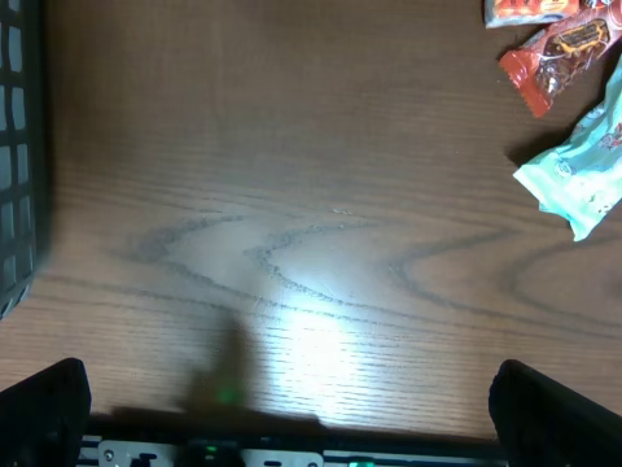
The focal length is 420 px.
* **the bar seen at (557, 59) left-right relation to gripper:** right
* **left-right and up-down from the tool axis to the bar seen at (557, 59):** 19cm right, 5cm up
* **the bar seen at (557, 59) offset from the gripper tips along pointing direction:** 25cm
